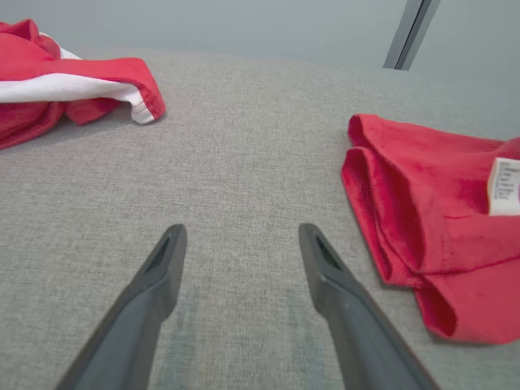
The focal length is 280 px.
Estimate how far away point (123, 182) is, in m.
0.170
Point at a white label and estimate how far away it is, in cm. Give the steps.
Pixel: (509, 169)
Opposite edges: (504, 215), (509, 159)
Span in pixels = √((509 - 504)² + (215 - 159)²) = 56 px
Physical span ≈ 3.0 cm
Depth = focal length · physical span / span in pixels = 280 · 3.0 / 56 = 15.0 cm
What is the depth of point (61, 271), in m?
0.132
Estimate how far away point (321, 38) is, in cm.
58.8
